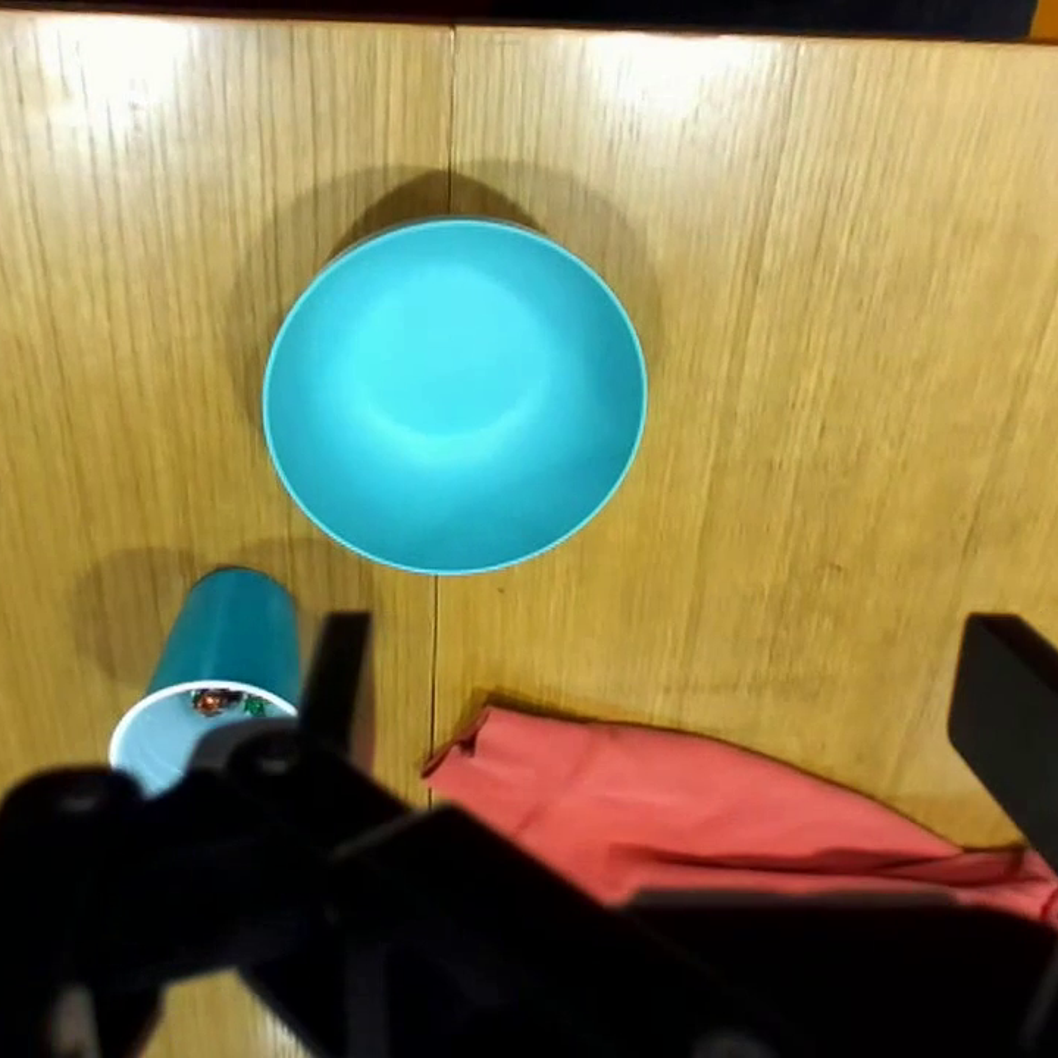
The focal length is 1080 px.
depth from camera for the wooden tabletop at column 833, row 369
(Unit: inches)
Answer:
22.8 inches
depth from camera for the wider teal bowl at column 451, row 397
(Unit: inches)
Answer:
21.9 inches
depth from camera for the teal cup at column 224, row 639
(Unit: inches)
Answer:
21.6 inches
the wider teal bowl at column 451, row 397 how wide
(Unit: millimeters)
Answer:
181 millimeters
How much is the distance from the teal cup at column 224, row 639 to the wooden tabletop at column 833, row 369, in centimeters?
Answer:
35.3 centimeters
